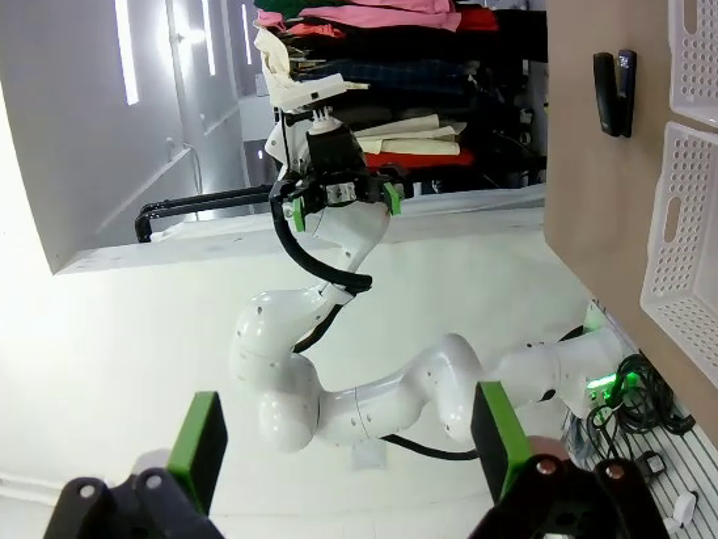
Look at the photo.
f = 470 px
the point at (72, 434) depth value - 2.28 m
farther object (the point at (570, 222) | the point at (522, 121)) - the point at (522, 121)
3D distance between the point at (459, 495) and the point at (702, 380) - 2.55 m
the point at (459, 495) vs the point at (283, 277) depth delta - 0.74 m
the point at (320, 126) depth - 0.53 m
